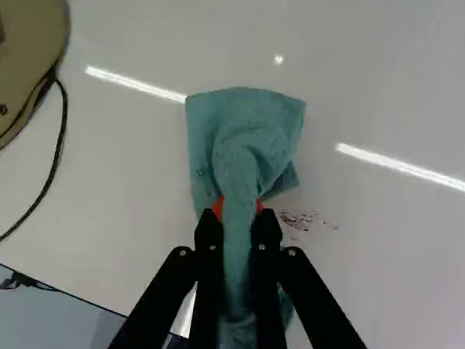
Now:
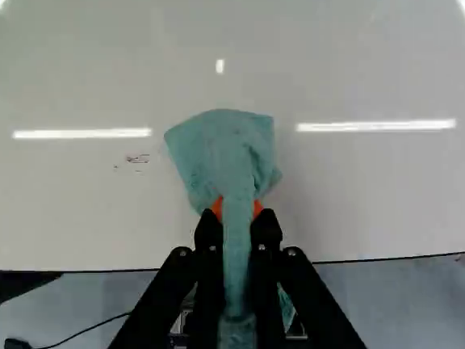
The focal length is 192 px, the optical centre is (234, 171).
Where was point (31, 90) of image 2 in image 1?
[175, 82]
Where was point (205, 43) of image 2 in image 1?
[409, 94]
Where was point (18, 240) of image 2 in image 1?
[129, 276]
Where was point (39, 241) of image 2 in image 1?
hidden
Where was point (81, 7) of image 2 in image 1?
out of view
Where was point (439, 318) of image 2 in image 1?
out of view
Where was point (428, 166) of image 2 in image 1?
out of view
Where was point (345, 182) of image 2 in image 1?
out of view
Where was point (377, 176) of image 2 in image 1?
out of view
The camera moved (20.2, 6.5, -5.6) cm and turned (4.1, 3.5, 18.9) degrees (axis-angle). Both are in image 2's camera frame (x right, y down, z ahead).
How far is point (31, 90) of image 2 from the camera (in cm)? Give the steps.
Match in image 1: (175, 82)
Lens distortion: too large to triangulate
Depth ≈ 29.1 cm
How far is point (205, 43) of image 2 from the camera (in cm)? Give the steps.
Match in image 1: (409, 94)
Lens distortion: small
Without the rotation = (409, 94) rotated by (-4.1, -3.5, -18.9) degrees = (355, 66)
Disparity in x = 355 - 205 = 150 px
Pixels from centre = 355 - 234 = 121 px
Depth = (focal length · move right - pixels from centre · move ahead) / disparity = (192 · 20.2 - 121 · (-5.6)) / 150 = (3878.4 - (-677.6)) / 150 = 4556 / 150 = 30.4 cm
